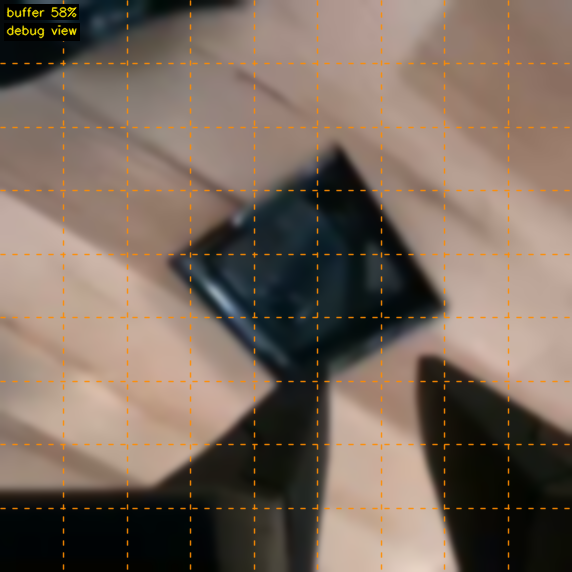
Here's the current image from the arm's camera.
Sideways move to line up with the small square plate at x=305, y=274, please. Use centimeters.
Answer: Left by 1.9 cm.
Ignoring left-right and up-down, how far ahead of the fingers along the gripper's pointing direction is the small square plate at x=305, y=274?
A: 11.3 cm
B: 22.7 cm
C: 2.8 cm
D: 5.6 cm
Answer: D
